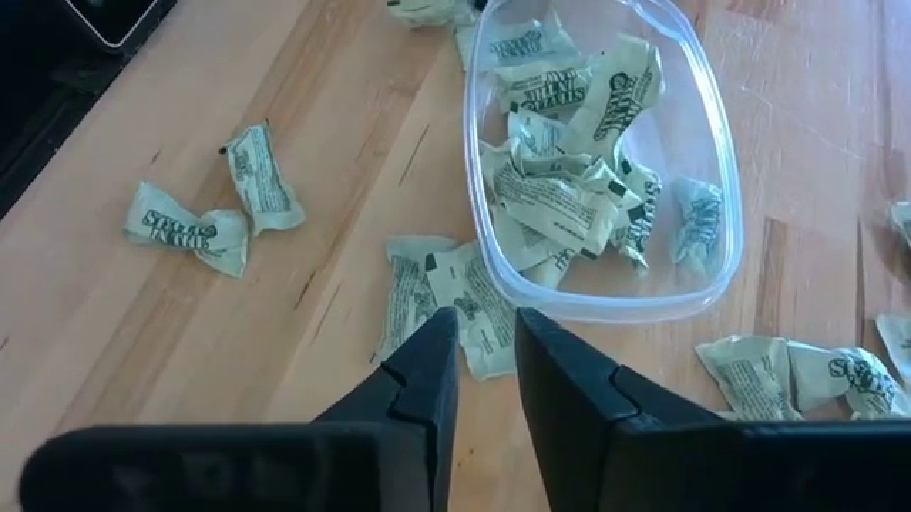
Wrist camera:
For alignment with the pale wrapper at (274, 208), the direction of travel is left.
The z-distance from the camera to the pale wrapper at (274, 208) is 19.7 centimeters.
